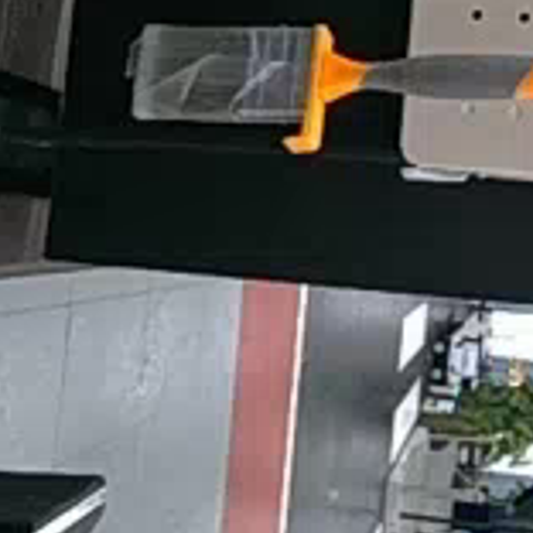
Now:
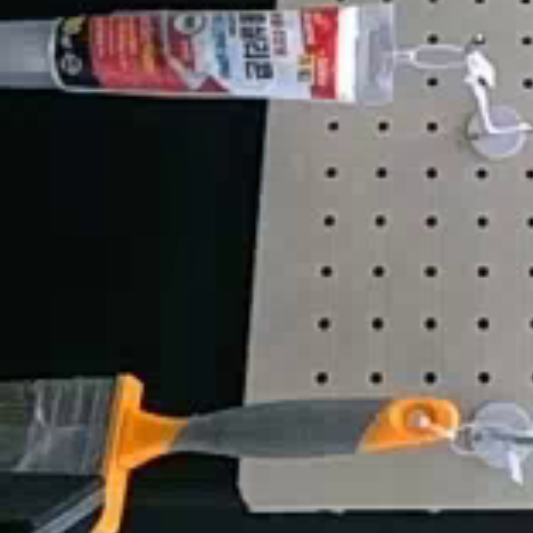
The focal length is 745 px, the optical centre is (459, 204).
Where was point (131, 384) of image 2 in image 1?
[325, 33]
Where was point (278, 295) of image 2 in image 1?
out of view
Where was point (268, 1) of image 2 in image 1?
out of view
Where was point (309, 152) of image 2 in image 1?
out of view
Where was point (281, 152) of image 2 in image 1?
out of view
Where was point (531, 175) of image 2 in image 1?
out of view
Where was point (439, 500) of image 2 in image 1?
out of view
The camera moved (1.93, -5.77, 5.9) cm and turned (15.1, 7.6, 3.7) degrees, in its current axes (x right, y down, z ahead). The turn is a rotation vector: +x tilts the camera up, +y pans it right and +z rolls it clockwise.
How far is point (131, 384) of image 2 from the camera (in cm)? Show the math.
Match in image 1: (325, 33)
Lens distortion: small
Without the rotation = (325, 33) rotated by (-15.1, -7.6, -3.7) degrees = (219, 242)
Disparity in y = 242 - 384 = -142 px
Pixels from centre = 242 - 204 = 38 px
Depth = (focal length * move down - pixels from centre * move ahead) / disparity = (745 * (-5.77) - 38 * 5.9) / (-142) = (-4298.65 - 224.2) / (-142) = -4522.85 / (-142) = 31.9 cm
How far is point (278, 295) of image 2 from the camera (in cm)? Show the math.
Match in image 1: out of view, so can't triangulate
Estimated depth ~ 40.8 cm
